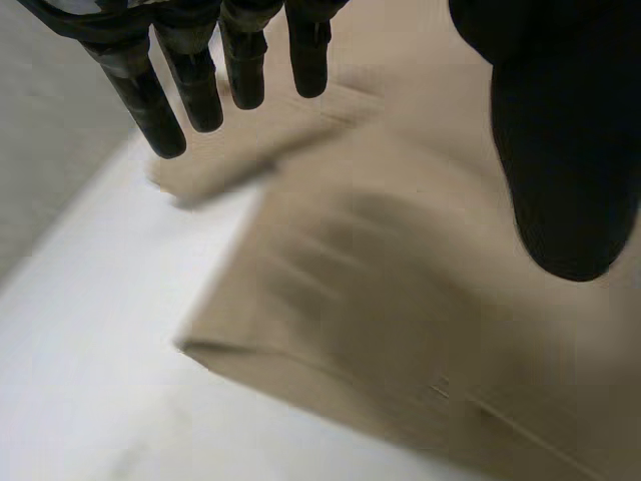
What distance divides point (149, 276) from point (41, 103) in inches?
17.73

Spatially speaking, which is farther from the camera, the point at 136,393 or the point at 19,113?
the point at 19,113

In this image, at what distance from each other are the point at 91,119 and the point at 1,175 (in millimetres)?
163

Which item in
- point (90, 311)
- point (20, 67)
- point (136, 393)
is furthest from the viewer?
point (20, 67)

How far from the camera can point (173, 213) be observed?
0.440 metres

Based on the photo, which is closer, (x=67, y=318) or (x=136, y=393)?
(x=136, y=393)

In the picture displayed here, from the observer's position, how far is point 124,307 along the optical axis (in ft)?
1.214

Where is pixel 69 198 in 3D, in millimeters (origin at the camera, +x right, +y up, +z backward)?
(-442, 79, -685)

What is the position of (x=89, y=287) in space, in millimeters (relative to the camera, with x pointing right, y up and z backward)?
(-263, -49, -443)

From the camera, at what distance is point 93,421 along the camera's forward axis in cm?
29.6

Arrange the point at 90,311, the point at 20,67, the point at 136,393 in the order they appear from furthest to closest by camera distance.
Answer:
1. the point at 20,67
2. the point at 90,311
3. the point at 136,393

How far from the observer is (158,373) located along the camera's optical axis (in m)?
0.287

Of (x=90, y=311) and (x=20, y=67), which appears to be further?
(x=20, y=67)

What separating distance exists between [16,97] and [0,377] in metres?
0.426

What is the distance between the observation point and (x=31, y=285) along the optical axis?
55.7cm

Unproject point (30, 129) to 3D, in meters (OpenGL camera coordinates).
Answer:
(-0.467, 0.183, -0.625)

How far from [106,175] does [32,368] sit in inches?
14.12

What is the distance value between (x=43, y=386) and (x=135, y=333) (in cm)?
12.7

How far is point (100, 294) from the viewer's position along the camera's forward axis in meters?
0.418

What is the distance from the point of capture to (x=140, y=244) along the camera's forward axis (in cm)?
43.9

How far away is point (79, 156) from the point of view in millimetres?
678

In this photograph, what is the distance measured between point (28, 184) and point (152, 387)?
550mm

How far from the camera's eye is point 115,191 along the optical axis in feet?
1.947
